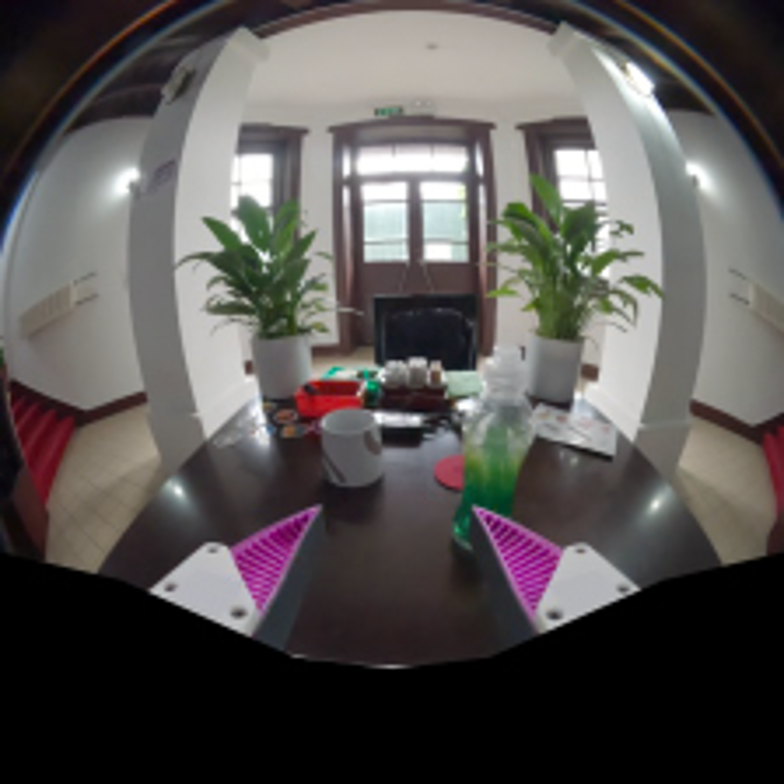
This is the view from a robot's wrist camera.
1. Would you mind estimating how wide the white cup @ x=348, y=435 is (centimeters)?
approximately 8.0 centimeters
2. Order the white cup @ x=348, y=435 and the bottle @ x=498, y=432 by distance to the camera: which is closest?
the bottle
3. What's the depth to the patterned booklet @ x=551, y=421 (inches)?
approximately 23.3 inches
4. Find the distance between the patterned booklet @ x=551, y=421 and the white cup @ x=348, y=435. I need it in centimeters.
approximately 44.0 centimeters
